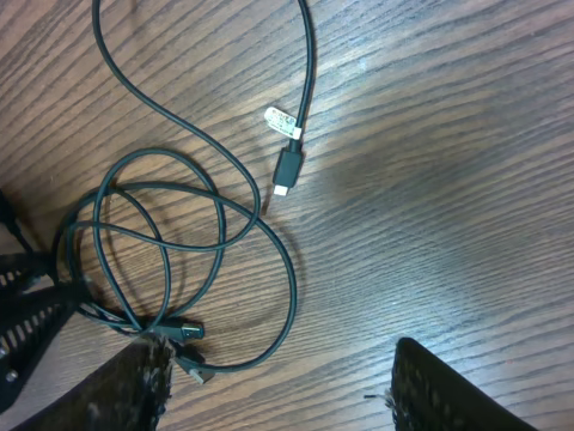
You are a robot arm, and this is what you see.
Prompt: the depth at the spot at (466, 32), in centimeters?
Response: 18.1

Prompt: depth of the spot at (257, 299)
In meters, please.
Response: 0.253

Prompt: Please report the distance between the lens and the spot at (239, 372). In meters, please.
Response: 0.275

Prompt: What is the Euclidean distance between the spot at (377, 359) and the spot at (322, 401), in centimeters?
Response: 5.3

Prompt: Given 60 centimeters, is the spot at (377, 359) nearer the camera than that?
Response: Yes.

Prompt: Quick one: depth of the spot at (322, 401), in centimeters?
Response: 26.5

